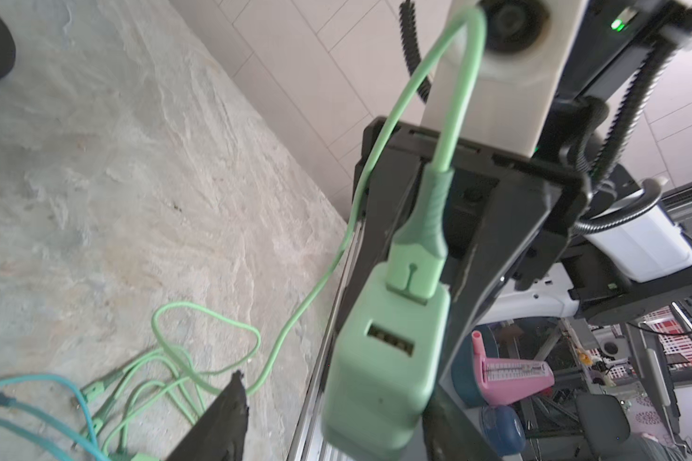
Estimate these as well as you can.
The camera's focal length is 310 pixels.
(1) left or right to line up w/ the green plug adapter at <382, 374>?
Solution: right
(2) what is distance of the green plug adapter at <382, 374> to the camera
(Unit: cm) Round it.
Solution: 8 cm
